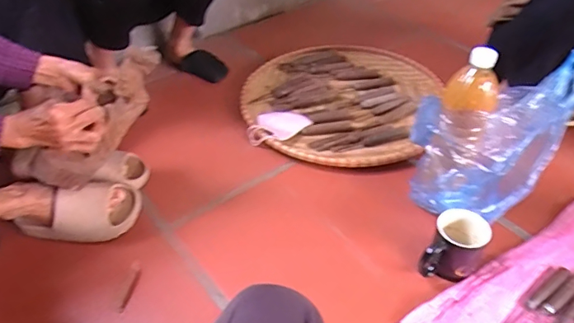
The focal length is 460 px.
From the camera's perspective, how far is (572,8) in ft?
2.563

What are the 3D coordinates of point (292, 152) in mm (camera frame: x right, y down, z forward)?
(12, -21, 1004)

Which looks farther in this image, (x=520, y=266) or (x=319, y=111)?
(x=319, y=111)

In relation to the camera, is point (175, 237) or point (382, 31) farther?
point (382, 31)

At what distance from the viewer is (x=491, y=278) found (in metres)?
0.771

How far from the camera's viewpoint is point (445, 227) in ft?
2.591

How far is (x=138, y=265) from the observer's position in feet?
2.652

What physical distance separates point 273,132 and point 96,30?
45.9 cm

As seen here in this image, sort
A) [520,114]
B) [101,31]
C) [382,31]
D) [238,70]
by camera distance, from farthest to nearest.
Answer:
[382,31], [238,70], [101,31], [520,114]

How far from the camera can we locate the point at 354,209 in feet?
2.967

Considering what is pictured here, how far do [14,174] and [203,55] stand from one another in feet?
1.921

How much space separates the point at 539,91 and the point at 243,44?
924mm

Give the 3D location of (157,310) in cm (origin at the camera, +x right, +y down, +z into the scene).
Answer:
(-21.1, 24.2, 75.3)

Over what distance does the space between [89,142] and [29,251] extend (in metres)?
0.242

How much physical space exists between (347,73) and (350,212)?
51.1cm

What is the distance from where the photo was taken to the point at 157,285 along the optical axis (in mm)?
786

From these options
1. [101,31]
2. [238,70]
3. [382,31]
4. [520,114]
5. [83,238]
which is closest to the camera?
[520,114]

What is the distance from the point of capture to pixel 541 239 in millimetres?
849

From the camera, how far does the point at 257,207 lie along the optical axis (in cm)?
90.1

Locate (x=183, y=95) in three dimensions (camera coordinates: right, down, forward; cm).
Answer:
(-26.3, -16.6, 117.7)

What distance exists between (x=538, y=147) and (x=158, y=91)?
87.1 cm

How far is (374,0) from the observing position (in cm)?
167.6
